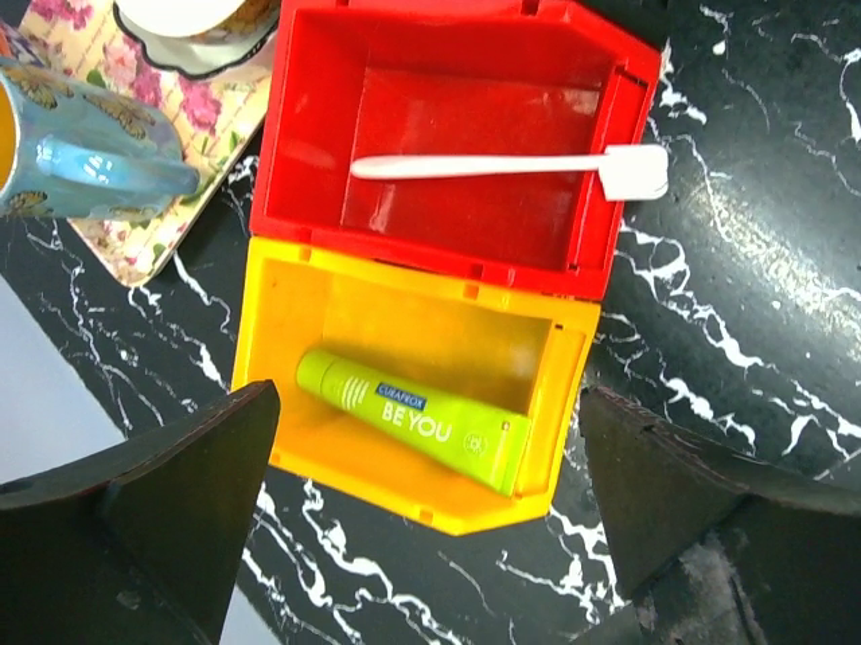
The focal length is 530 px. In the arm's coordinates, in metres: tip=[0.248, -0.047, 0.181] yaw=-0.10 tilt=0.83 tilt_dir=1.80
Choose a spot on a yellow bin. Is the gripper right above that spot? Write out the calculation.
Yellow bin: pixel (506, 348)
Going straight down, the gripper lands at: (524, 337)
Error right in the image ≈ -0.010 m
Error up in the image ≈ -0.007 m
Image right, in the arm's axes = (cos(yaw), sin(yaw)) = (cos(-0.10), sin(-0.10)) = (0.995, -0.100)
Image up, in the arm's axes = (-sin(yaw), cos(yaw)) = (0.100, 0.995)
Move = error right × image right + error up × image up = -0.010 × (0.995, -0.100) + (-0.007) × (0.100, 0.995) = (-0.011, -0.006) m
New position = tip + move = (0.248, -0.047) + (-0.011, -0.006) = (0.237, -0.053) m
Distance to move = √((-0.011)² + (-0.006)²) = 0.013 m
Lined up (within 0.02 m)? 0.013 < 0.02, so yes
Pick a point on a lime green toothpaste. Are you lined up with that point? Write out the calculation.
Lime green toothpaste: pixel (476, 437)
Going straight down, the gripper lands at: (524, 337)
Error right in the image ≈ -0.017 m
Error up in the image ≈ -0.050 m
Image right, in the arm's axes = (cos(yaw), sin(yaw)) = (cos(-0.10), sin(-0.10)) = (0.995, -0.100)
Image up, in the arm's axes = (-sin(yaw), cos(yaw)) = (0.100, 0.995)
Move = error right × image right + error up × image up = -0.017 × (0.995, -0.100) + (-0.050) × (0.100, 0.995) = (-0.022, -0.048) m
New position = tip + move = (0.248, -0.047) + (-0.022, -0.048) = (0.226, -0.095) m
Distance to move = √((-0.022)² + (-0.048)²) = 0.053 m
Lined up (within 0.02 m)? 0.053 ≥ 0.02, so no
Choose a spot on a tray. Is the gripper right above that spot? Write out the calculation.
Tray: pixel (217, 113)
Going straight down, the gripper lands at: (524, 337)
Error right in the image ≈ -0.214 m
Error up in the image ≈ 0.146 m
Image right, in the arm's axes = (cos(yaw), sin(yaw)) = (cos(-0.10), sin(-0.10)) = (0.995, -0.100)
Image up, in the arm's axes = (-sin(yaw), cos(yaw)) = (0.100, 0.995)
Move = error right × image right + error up × image up = -0.214 × (0.995, -0.100) + 0.146 × (0.100, 0.995) = (-0.198, 0.167) m
New position = tip + move = (0.248, -0.047) + (-0.198, 0.167) = (0.050, 0.120) m
Distance to move = √((-0.198)² + 0.167²) = 0.259 m
Lined up (within 0.02 m)? 0.259 ≥ 0.02, so no
